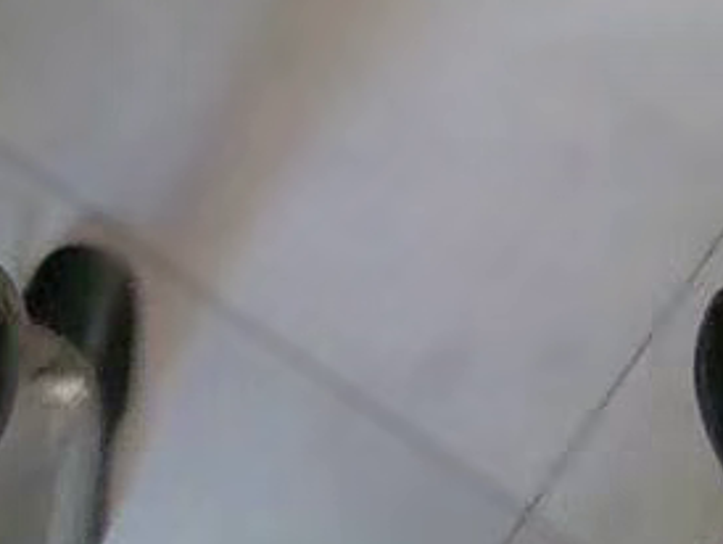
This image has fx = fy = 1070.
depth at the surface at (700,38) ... 61.3 cm
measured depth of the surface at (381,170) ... 61.1 cm
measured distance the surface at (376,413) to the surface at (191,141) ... 19.0 cm
